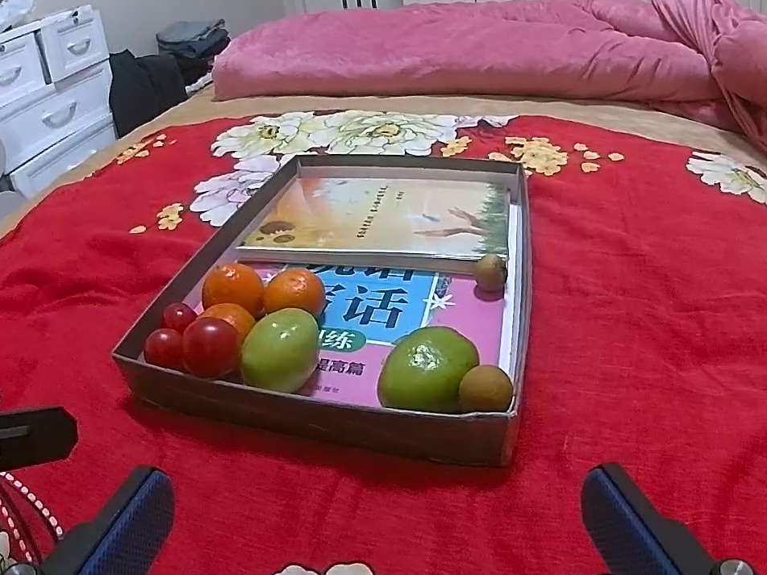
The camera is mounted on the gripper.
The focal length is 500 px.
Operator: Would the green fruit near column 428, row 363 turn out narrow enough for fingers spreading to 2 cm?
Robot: No
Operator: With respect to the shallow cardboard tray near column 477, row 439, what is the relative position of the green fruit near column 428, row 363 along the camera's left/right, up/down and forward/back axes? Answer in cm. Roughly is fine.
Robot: Left by 2 cm, up by 3 cm, forward by 1 cm
